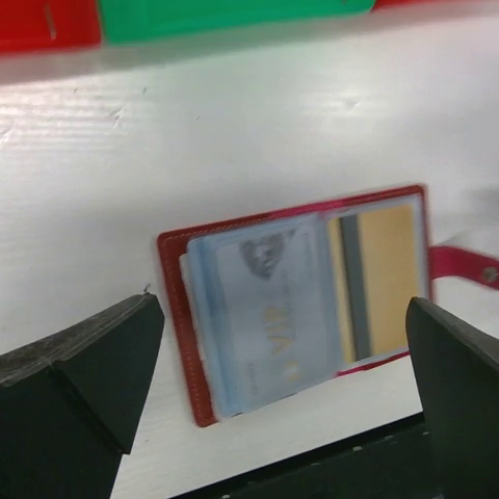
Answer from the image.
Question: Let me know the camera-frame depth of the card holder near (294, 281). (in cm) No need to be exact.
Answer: 24

